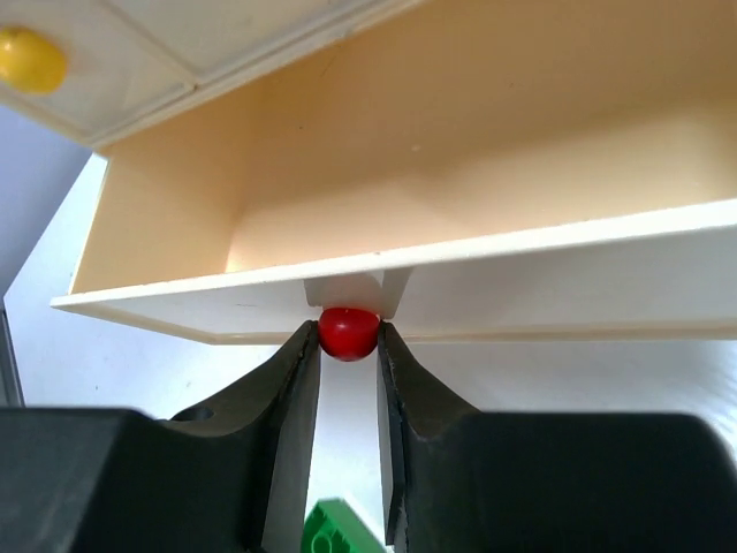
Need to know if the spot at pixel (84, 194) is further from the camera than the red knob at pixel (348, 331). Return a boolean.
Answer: True
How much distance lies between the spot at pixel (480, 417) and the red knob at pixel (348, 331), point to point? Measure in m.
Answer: 0.102 meters
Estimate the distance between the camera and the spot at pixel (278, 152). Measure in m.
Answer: 0.245 meters
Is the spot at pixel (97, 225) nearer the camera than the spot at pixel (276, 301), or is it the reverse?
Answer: The spot at pixel (276, 301)
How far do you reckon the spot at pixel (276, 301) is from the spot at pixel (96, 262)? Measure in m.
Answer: 0.094 meters
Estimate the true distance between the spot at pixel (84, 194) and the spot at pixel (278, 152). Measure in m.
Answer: 0.496 meters
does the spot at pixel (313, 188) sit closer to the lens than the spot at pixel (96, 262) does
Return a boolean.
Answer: False
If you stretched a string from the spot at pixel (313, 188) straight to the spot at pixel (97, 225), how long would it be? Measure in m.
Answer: 0.096 meters
